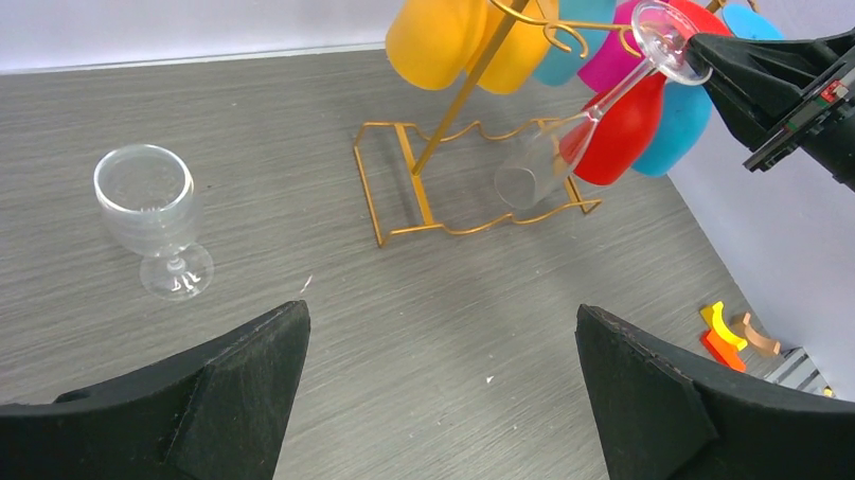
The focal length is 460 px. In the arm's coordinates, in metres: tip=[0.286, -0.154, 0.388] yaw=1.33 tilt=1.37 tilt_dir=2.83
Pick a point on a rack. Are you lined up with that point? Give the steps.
Rack: pixel (553, 25)
Where the gripper would land if lowered vertically: (318, 437)
Offset right in the picture ≈ 0.093 m
Offset up in the picture ≈ 0.237 m
Picture right, in the arm's axes = (cos(yaw), sin(yaw)) = (cos(1.33), sin(1.33)) = (0.238, 0.971)
Picture up, in the arm's axes = (-sin(yaw), cos(yaw)) = (-0.971, 0.238)
Move = offset right · picture right + offset up · picture up = 0.093 · (0.238, 0.971) + 0.237 · (-0.971, 0.238) = (-0.208, 0.147) m
Goal = tip + move = (0.286, -0.154) + (-0.208, 0.147) = (0.078, -0.007) m
Length of the move = √((-0.208)² + 0.147²) = 0.255 m
Lined up (within 0.02 m)? 0.255 ≥ 0.02, so no
